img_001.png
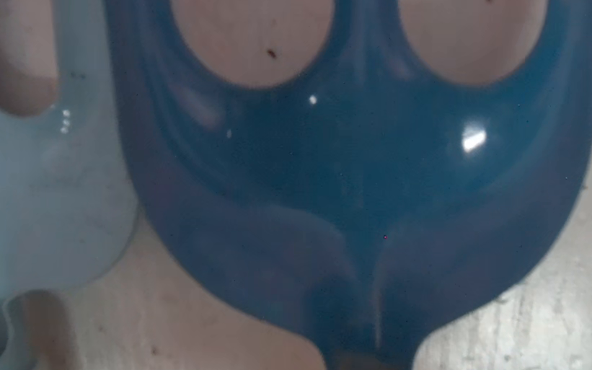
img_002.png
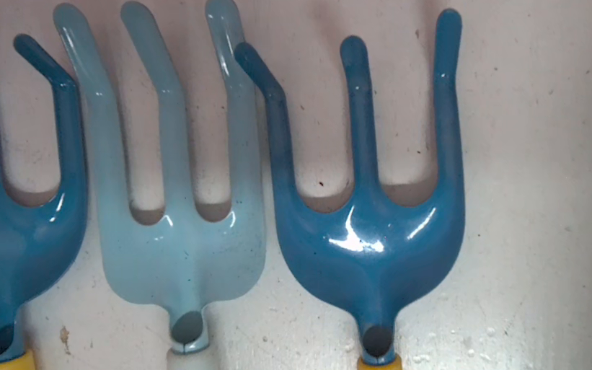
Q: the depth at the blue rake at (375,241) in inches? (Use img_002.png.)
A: It's roughly 6.9 inches from the lens.
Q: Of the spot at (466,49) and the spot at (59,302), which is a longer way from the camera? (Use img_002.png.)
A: The more distant is the spot at (59,302).
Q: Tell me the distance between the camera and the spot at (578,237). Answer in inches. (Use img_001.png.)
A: 3.5 inches.
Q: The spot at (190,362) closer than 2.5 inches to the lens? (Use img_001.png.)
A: no
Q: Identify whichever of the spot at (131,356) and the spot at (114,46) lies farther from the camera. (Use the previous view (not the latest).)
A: The spot at (131,356) is farther.
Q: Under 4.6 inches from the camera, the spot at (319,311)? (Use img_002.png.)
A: no
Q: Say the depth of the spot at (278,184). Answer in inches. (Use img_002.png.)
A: Close to 7.3 inches.
